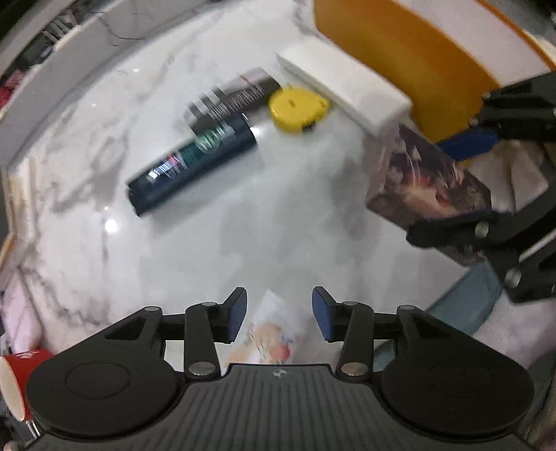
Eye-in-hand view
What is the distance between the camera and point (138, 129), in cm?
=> 28 centimeters
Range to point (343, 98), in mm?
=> 218 millimeters
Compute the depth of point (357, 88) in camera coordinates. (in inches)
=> 9 inches
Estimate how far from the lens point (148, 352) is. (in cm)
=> 6 centimeters
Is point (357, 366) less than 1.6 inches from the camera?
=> no
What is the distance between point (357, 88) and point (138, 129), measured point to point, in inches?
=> 10 inches
